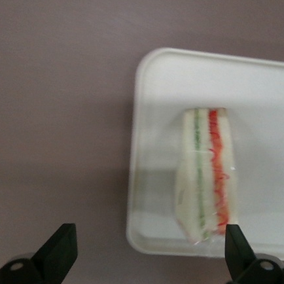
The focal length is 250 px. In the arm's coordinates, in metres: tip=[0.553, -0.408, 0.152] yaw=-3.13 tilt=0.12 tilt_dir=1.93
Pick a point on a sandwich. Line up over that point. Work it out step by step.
Sandwich: pixel (208, 174)
Where the gripper would land: (155, 153)
Offset right in the picture ≈ 0.052 m
Offset up in the picture ≈ -0.001 m
Picture right, in the arm's axes = (cos(yaw), sin(yaw)) = (cos(-3.13), sin(-3.13)) = (-1.000, -0.012)
Picture up, in the arm's axes = (-sin(yaw), cos(yaw)) = (0.012, -1.000)
Move = offset right × picture right + offset up × picture up = 0.052 × (-1.000, -0.012) + (-0.001) × (0.012, -1.000) = (-0.052, 0.000) m
Goal = tip + move = (0.553, -0.408) + (-0.052, 0.000) = (0.501, -0.408) m
Distance to move = √((-0.052)² + 0.000²) = 0.052 m
Lined up before the move (within 0.02 m)? 0.052 ≥ 0.02, so no
